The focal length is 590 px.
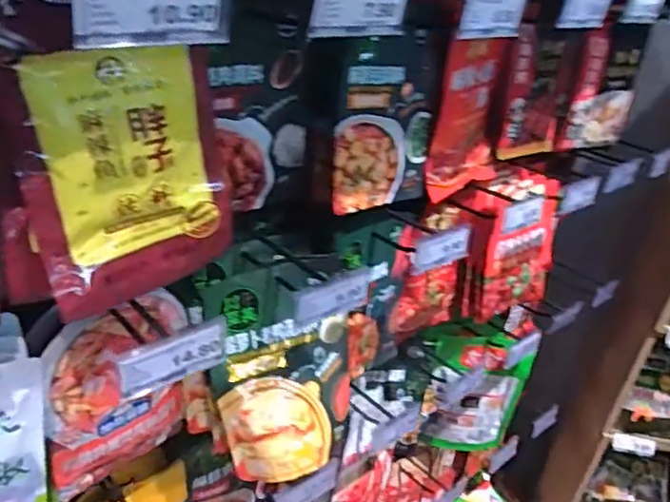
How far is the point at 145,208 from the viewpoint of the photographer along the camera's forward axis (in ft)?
1.594

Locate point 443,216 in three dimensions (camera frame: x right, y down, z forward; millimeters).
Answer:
(175, -56, 946)

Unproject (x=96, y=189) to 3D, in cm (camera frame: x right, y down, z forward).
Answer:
(-18.4, -4.7, 45.5)

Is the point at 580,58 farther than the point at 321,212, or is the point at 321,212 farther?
the point at 580,58

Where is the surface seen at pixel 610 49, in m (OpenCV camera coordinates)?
(0.455, -0.332, 0.973)

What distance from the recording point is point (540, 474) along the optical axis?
1636 mm

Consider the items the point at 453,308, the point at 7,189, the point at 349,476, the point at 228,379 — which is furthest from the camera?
the point at 453,308

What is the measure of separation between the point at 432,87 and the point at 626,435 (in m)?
1.018

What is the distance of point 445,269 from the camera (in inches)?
40.30

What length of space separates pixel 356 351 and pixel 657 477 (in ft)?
3.615

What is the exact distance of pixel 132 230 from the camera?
48.9 cm

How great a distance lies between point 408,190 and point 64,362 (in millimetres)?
466

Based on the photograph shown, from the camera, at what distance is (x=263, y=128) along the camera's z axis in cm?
66.6

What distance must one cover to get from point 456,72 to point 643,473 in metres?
1.245

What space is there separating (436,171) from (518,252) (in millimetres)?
272

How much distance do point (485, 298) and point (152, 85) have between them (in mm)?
717

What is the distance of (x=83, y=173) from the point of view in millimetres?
446

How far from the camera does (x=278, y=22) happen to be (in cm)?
62.2

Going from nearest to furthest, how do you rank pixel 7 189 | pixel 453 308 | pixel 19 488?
pixel 7 189, pixel 19 488, pixel 453 308

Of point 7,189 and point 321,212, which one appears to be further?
point 321,212

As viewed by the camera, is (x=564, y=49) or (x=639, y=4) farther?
(x=564, y=49)

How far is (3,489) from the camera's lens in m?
0.529

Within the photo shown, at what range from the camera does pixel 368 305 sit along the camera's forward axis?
0.831 metres
